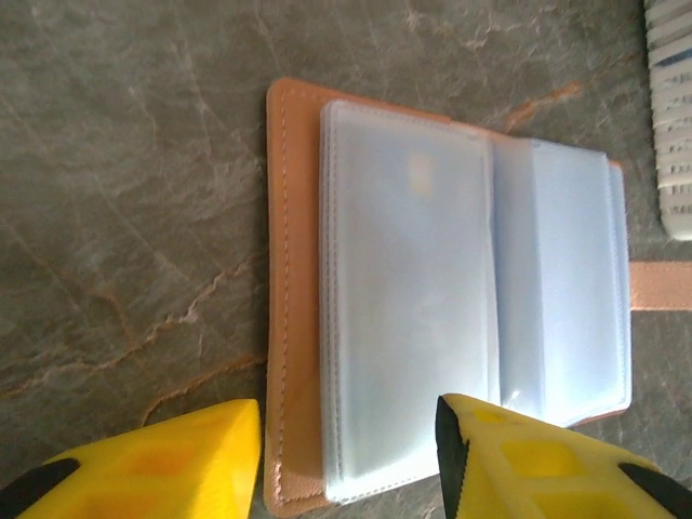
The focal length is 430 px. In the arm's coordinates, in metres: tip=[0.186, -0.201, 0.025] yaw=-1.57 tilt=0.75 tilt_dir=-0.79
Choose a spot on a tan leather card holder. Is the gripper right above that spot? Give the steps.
Tan leather card holder: at (449, 285)
Spot straight below the gripper: (331, 410)
Offset right in the image ~ 0.037 m
Offset up in the image ~ 0.028 m
Image right, in the arm's axes = (cos(yaw), sin(yaw)) = (cos(-1.57), sin(-1.57)) = (0.001, -1.000)
Image up, in the arm's axes = (-sin(yaw), cos(yaw)) = (1.000, 0.001)
Move = offset right * image right + offset up * image up = 0.037 * (0.001, -1.000) + 0.028 * (1.000, 0.001) = (0.028, -0.037) m
Target = tip + move = (0.186, -0.201) + (0.028, -0.037) = (0.214, -0.238) m
Length of the move = sqrt(0.028**2 + (-0.037)**2) = 0.046 m
Lined up (within 0.02 m)? 0.046 >= 0.02, so no
